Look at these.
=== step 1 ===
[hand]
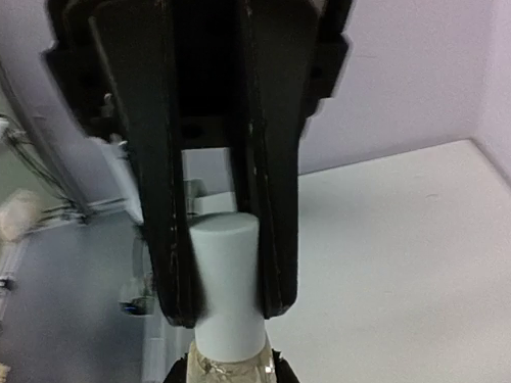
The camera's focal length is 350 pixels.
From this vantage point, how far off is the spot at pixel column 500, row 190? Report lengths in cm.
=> 67.4
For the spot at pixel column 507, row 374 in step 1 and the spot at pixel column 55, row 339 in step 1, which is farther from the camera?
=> spot at pixel column 55, row 339 in step 1
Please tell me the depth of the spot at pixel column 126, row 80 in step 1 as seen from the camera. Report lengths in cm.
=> 7.0
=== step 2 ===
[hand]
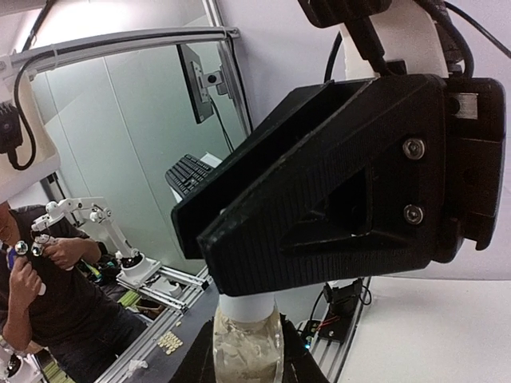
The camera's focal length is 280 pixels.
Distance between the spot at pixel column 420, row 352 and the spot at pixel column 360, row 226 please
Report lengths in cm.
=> 63.6
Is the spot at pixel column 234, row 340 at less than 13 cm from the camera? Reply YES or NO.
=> YES
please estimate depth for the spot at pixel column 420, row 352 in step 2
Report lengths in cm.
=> 47.4
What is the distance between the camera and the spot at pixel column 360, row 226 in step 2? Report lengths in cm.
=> 8.7
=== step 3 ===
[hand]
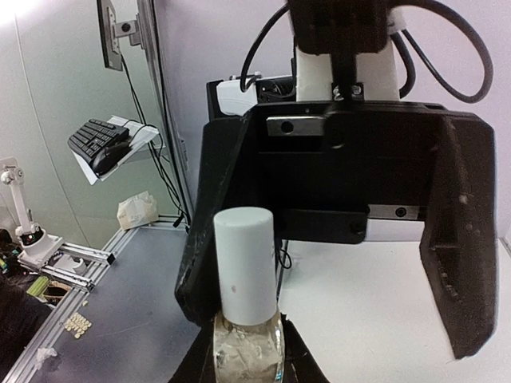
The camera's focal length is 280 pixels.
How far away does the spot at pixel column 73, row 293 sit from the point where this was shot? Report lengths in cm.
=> 64.5
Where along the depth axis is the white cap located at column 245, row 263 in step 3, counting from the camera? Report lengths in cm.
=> 6.9
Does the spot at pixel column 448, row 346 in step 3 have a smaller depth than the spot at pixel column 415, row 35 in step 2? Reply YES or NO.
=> NO
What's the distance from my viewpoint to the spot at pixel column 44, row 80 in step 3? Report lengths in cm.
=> 110.8
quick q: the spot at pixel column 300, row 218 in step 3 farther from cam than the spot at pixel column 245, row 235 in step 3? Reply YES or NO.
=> YES
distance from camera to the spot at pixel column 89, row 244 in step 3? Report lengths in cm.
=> 169.4
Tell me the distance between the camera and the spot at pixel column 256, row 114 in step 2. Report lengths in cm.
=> 72.5
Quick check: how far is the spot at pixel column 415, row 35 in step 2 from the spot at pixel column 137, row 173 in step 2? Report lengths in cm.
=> 181.4
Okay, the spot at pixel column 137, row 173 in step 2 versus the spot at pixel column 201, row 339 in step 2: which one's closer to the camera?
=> spot at pixel column 201, row 339 in step 2
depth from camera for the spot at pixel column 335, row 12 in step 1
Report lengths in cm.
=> 10.5
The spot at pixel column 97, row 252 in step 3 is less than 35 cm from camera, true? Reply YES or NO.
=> NO
